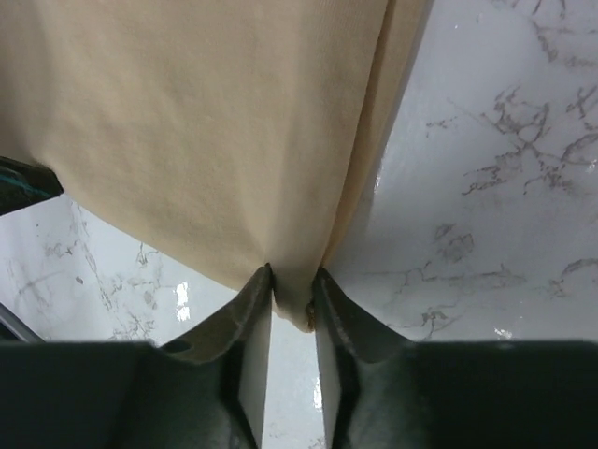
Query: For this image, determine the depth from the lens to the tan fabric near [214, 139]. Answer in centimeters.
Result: 14.3 cm.
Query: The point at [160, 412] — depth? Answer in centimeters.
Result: 4.2 cm.
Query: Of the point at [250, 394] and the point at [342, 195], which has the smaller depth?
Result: The point at [250, 394].
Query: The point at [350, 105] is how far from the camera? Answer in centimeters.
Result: 10.9 cm.
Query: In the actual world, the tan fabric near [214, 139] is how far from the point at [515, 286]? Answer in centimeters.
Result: 11.7 cm.
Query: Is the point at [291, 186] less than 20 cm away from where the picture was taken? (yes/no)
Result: Yes.
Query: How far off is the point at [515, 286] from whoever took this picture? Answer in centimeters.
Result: 11.2 cm.
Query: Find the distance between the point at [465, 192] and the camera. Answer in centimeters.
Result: 11.0 cm.
